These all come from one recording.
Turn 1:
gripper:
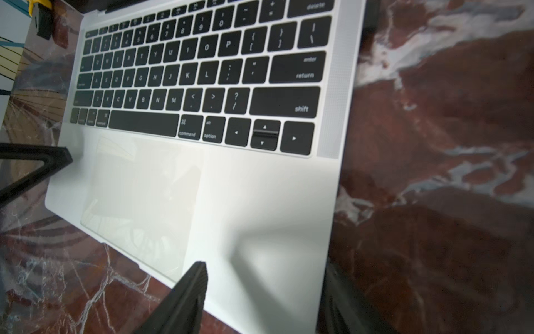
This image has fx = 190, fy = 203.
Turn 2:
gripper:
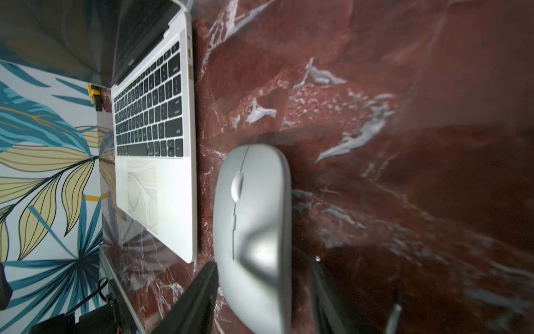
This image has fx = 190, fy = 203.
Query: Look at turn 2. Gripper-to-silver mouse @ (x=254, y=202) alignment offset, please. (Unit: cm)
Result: 0.5 to the left / 2.6 up
